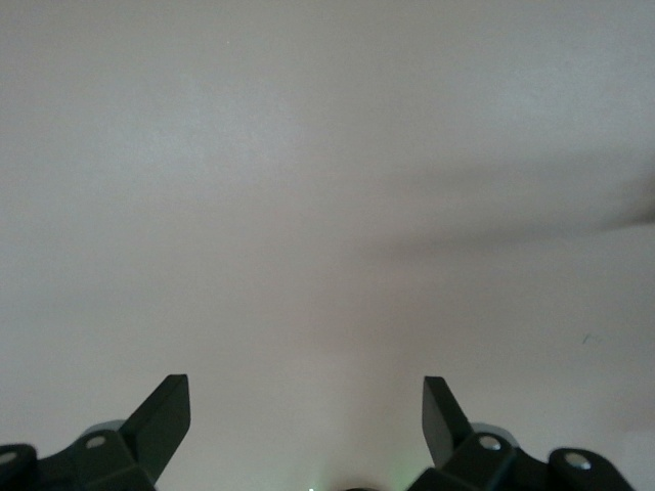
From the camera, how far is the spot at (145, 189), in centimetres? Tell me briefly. Looks like 56.6 cm.
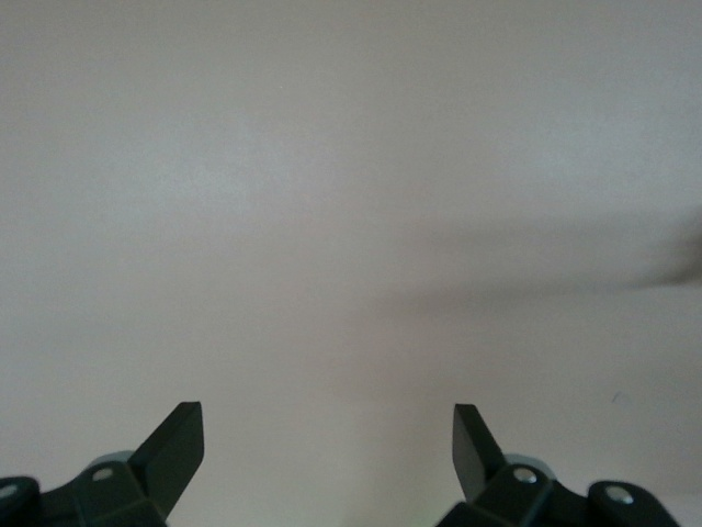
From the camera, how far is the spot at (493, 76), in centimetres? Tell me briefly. Looks like 57.4 cm.
